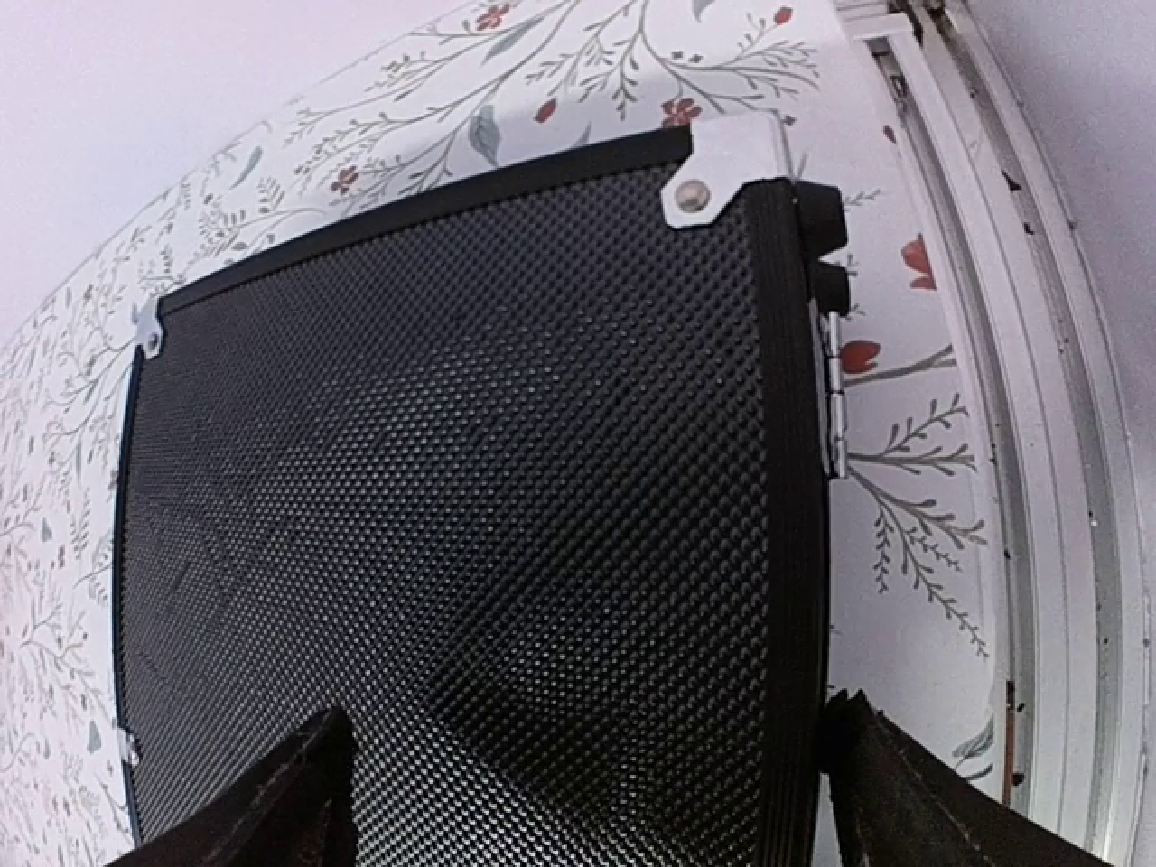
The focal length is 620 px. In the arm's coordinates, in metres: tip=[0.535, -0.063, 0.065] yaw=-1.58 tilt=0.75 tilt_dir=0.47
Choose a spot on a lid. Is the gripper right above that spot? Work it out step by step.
Lid: at (578, 822)
Spot straight below the gripper: (588, 745)
Gap right in the image ≈ 0.011 m
Gap up in the image ≈ -0.002 m
Image right, in the arm's axes = (cos(yaw), sin(yaw)) = (cos(-1.58), sin(-1.58)) = (-0.009, -1.000)
Image up, in the arm's axes = (-sin(yaw), cos(yaw)) = (1.000, -0.009)
Move = gap right × image right + gap up × image up = 0.011 × (-0.009, -1.000) + (-0.002) × (1.000, -0.009) = (-0.002, -0.011) m
Target = tip + move = (0.535, -0.063) + (-0.002, -0.011) = (0.533, -0.074) m
Distance to move = √((-0.002)² + (-0.011)²) = 0.011 m
Lined up (within 0.02 m)? 0.011 < 0.02, so yes
